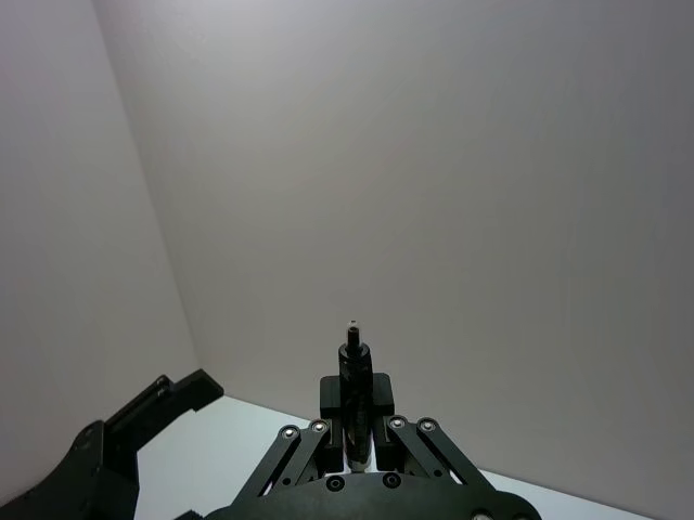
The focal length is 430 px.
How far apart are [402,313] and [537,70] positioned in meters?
0.329

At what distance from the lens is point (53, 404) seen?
763 millimetres

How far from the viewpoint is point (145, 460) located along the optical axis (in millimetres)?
810

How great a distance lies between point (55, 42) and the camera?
2.418 feet

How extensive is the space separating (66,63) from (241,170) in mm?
374

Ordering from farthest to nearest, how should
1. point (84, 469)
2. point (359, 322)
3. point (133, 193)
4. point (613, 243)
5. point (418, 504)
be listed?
point (133, 193) → point (359, 322) → point (613, 243) → point (84, 469) → point (418, 504)

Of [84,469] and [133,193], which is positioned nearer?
[84,469]

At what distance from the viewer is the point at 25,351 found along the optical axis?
2.375 feet

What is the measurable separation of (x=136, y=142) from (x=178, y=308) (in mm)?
380

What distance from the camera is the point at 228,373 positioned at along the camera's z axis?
992 mm

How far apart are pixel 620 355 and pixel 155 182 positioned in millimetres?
919

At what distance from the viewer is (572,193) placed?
15.69 inches

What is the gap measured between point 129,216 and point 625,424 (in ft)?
2.862

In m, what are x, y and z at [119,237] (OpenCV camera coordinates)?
(-0.446, -0.045, 0.842)

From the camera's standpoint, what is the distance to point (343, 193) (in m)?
0.590

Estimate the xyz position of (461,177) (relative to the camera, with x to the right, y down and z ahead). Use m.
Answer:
(0.128, -0.092, 0.468)

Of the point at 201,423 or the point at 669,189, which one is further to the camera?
the point at 201,423

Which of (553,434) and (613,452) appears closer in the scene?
(613,452)

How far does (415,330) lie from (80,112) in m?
0.714

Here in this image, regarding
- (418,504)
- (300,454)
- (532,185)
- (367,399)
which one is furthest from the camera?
(532,185)

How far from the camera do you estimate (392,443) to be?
0.146 m

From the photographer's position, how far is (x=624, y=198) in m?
0.372

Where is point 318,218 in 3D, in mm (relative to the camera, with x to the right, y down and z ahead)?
(-40, -63, 638)
